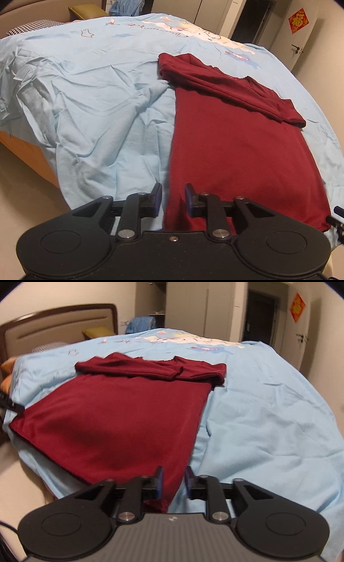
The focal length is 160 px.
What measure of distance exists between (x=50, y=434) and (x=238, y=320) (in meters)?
3.11

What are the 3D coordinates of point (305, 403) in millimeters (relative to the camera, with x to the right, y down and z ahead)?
(408, -82, 362)

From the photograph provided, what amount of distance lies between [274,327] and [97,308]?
409.8 cm

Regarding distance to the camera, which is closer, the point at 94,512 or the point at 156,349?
the point at 94,512

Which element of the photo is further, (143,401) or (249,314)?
(249,314)

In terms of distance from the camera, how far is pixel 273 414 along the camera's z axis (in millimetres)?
289

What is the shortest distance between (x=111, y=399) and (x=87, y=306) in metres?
2.20

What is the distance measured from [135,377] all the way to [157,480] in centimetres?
35.2

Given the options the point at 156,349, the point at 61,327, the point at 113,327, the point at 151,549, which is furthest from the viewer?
the point at 113,327

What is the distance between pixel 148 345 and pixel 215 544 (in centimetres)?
104.8

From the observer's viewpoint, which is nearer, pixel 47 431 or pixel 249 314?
pixel 47 431

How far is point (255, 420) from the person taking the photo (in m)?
0.28

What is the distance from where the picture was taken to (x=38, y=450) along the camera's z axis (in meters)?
0.18

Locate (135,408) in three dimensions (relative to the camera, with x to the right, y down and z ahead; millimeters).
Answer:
(-68, -39, 276)

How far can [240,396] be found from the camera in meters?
0.36

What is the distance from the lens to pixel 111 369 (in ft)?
1.42

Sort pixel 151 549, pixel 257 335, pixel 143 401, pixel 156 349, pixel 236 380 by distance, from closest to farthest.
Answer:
pixel 151 549 → pixel 143 401 → pixel 236 380 → pixel 156 349 → pixel 257 335

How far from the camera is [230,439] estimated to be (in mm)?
227

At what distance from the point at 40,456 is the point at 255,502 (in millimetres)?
270

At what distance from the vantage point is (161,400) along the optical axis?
0.30 m

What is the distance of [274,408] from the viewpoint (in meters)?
0.32

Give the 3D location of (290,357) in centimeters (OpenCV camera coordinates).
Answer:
(182.3, -111.4, 178.3)

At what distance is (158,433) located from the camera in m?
0.23
